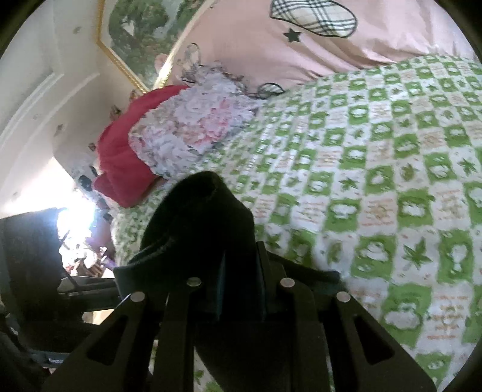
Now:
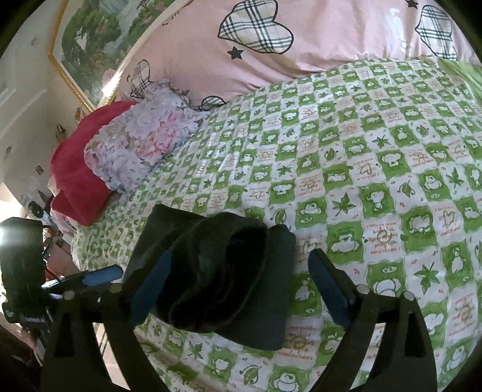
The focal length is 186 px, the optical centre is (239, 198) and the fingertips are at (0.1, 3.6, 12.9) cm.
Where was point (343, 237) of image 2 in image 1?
[404, 305]
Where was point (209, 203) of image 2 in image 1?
[253, 211]
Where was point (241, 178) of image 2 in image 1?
[294, 186]
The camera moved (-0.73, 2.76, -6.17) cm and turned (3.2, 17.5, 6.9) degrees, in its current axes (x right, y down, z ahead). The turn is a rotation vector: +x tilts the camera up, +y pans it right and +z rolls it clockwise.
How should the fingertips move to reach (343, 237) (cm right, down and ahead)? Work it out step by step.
Same point in image 1: (404, 305)
Lens distortion: too large to triangulate
Depth by eye ≈ 16.2 cm
Right of the camera ≈ 10.4 cm
Down from the camera ≈ 3.8 cm
Offset = (right, down, depth) - fingertips = (10.4, 3.8, 16.2) - (0.1, 3.6, 12.9) = (10.3, 0.2, 3.3) cm
Is that point where the fingertips would close? no
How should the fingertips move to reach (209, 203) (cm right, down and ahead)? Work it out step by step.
Same point in image 1: (253, 211)
Lens distortion: small
Corrected for the turn = (253, 211) rotated by (-3.2, -17.5, -6.9) degrees = (198, 224)
Parallax in y = 224 - 203 = 21 px
Pixels from centre = 224 - 198 = 26 px
Depth = (focal length * move down - pixels from centre * move ahead) / parallax = (186 * 2.76 - 26 * (-6.17)) / 21 = (513.36 - (-160.42)) / 21 = 673.78 / 21 = 32.1 cm
Right of the camera = (x - centre x) * depth / focal length = (209 - 239) * 32.1 / 186 = -5.2 cm
Down from the camera = (y - centre y) * depth / focal length = (203 - 198) * 32.1 / 186 = 0.9 cm
Offset = (right, down, depth) - fingertips = (-5.2, 0.9, 32.1) - (0.1, 3.6, 12.9) = (-5.3, -2.7, 19.2) cm
Is that point where the fingertips would close? no
